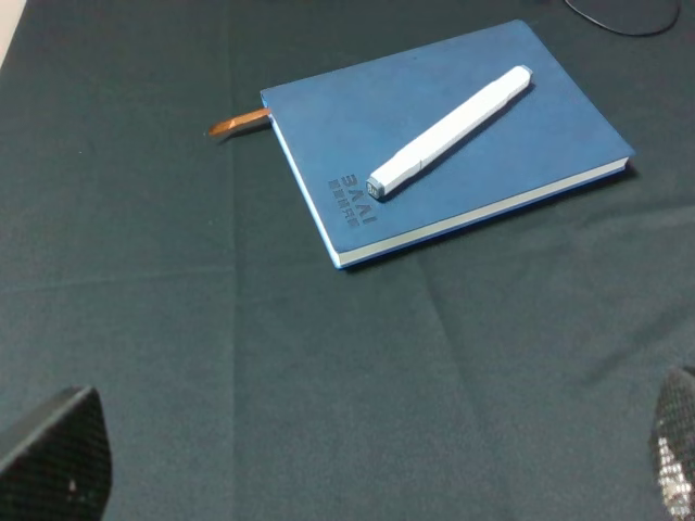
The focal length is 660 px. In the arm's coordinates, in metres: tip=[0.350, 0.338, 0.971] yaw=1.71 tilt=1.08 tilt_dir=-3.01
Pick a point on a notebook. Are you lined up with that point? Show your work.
Notebook: pixel (543, 142)
Going straight down, the gripper lands: below the image
Gap right in the image ≈ 0.127 m
Gap up in the image ≈ 0.276 m
Image right, in the arm's axes = (cos(yaw), sin(yaw)) = (cos(1.71), sin(1.71)) = (-0.139, 0.990)
Image up, in the arm's axes = (-sin(yaw), cos(yaw)) = (-0.990, -0.139)
Move = gap right × image right + gap up × image up = 0.127 × (-0.139, 0.990) + 0.276 × (-0.990, -0.139) = (-0.291, 0.087) m
New position = tip + move = (0.350, 0.338) + (-0.291, 0.087) = (0.059, 0.425) m
Distance to move = √((-0.291)² + 0.087²) = 0.304 m
Lined up (within 0.02 m)? 0.304 ≥ 0.02, so no
